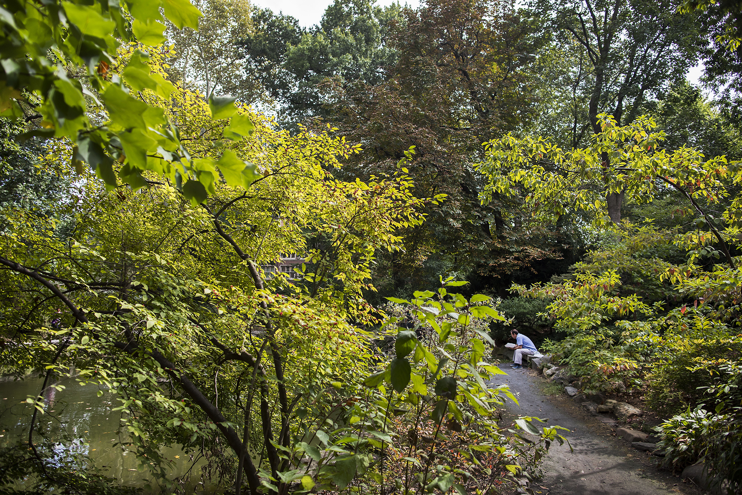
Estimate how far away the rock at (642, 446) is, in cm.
524.2
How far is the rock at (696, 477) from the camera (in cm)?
410.9
